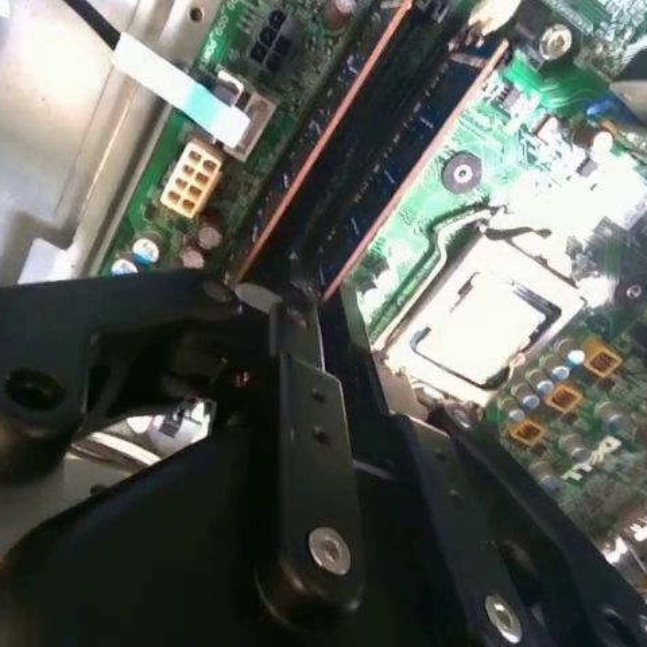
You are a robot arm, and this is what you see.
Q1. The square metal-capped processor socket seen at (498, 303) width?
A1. Close to 5.5 cm.

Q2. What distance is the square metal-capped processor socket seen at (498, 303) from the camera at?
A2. Estimated at 17.4 cm.

